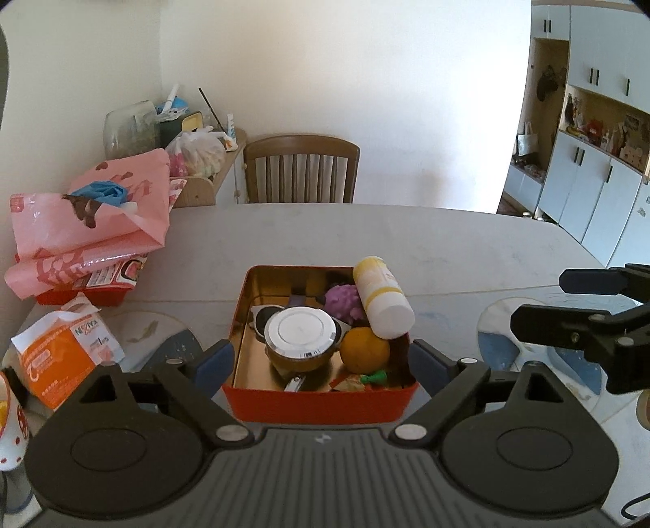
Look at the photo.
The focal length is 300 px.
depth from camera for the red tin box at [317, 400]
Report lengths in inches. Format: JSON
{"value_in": 9.8}
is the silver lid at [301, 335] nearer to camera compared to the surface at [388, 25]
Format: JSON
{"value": true}
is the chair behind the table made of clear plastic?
No, the chair looks like brown wood with a slatted back.
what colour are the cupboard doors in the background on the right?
The cupboard doors are white.
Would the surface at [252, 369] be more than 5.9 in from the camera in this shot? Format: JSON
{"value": true}
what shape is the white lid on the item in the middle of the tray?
The lid is round.
